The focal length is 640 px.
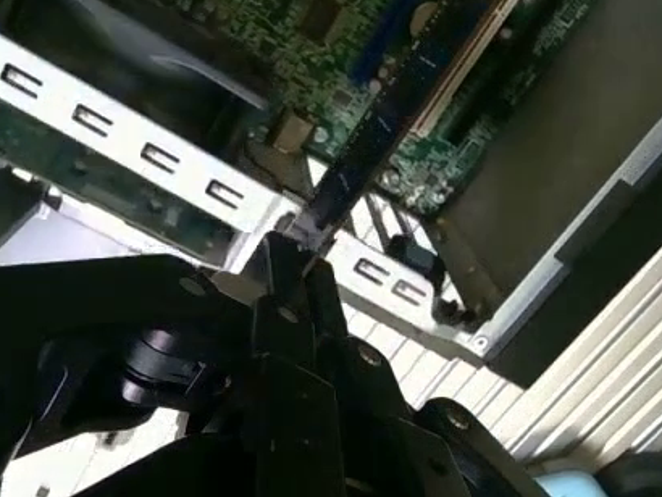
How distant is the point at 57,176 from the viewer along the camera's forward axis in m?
0.285

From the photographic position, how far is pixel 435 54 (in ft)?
0.494

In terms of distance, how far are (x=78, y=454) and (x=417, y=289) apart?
0.342 metres

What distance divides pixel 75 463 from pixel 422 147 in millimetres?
332

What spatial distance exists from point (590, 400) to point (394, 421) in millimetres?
400

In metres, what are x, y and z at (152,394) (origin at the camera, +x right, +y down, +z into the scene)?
(-0.029, 0.024, 0.101)

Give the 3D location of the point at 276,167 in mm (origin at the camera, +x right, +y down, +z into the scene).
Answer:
(-25, -36, 289)

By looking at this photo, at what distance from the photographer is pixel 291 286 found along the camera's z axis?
0.443ft

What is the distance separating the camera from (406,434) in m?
0.093

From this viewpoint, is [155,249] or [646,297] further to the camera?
[646,297]

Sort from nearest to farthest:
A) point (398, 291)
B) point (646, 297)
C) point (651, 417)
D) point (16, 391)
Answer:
point (16, 391)
point (398, 291)
point (646, 297)
point (651, 417)

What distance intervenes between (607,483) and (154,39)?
0.450 m

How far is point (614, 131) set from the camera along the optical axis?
0.271 m

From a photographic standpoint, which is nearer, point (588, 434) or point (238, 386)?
point (238, 386)

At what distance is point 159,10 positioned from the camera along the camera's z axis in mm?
254

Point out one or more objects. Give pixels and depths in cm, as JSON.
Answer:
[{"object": "ram", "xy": [415, 89], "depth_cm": 15.0}]

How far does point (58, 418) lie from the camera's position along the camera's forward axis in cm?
8.6

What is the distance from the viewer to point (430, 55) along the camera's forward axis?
152 mm
